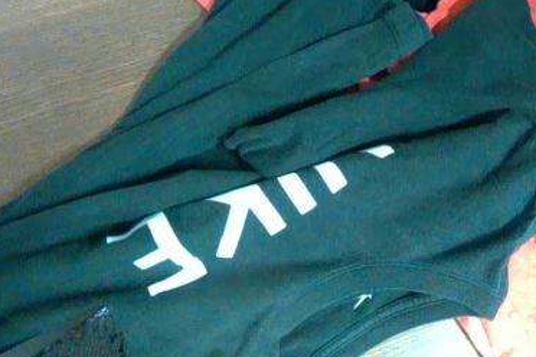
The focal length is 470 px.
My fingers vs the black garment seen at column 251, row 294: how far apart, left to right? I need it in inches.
Left 3 inches.
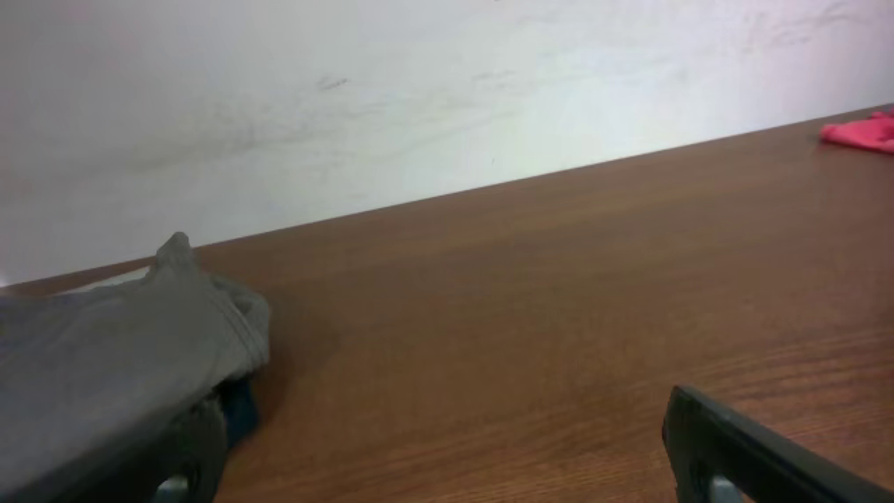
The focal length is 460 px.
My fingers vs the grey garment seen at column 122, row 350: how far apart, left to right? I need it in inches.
Left 8 inches.
